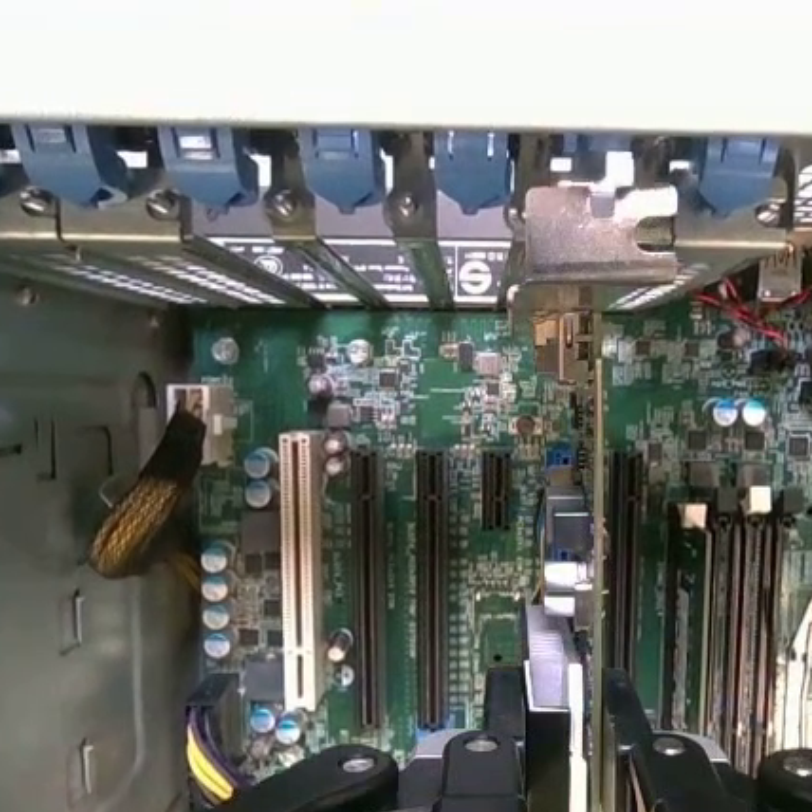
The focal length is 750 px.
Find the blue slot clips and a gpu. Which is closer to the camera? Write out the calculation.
Blue slot clips: at (353, 164), depth ≈ 11.1 cm
Gpu: at (558, 570), depth ≈ 14.7 cm
Compare the depths: 11.1 < 14.7
Closer to the camera: blue slot clips
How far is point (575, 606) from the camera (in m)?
0.145
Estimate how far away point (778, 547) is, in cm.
23.9
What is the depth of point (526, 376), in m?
0.236
